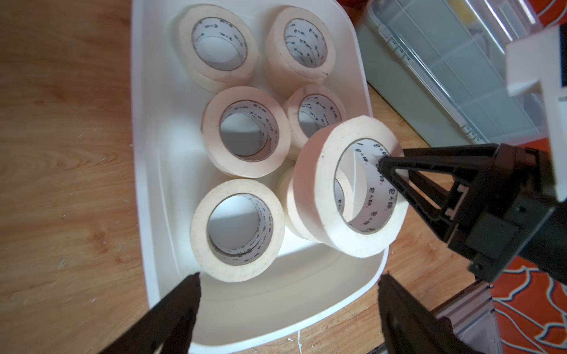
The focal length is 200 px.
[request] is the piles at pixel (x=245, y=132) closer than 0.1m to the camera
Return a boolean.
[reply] false
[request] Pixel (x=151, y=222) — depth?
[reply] Pixel (x=151, y=222) has a depth from the camera of 0.192m.
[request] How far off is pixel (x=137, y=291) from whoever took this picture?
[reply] Pixel (x=137, y=291) sits 0.251m from the camera.
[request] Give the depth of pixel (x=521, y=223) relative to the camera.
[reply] In camera coordinates, pixel (x=521, y=223) has a depth of 0.128m.
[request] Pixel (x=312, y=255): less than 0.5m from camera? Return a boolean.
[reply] true
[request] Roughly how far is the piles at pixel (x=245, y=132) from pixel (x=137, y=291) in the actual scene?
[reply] Going straight from the piles at pixel (x=245, y=132) to pixel (x=137, y=291) covers 0.253m.
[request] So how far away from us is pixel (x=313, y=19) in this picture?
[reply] The camera is separated from pixel (x=313, y=19) by 0.340m.
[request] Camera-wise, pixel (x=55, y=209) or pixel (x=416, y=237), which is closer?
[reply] Measured from the camera, the closer of pixel (x=55, y=209) and pixel (x=416, y=237) is pixel (x=55, y=209).
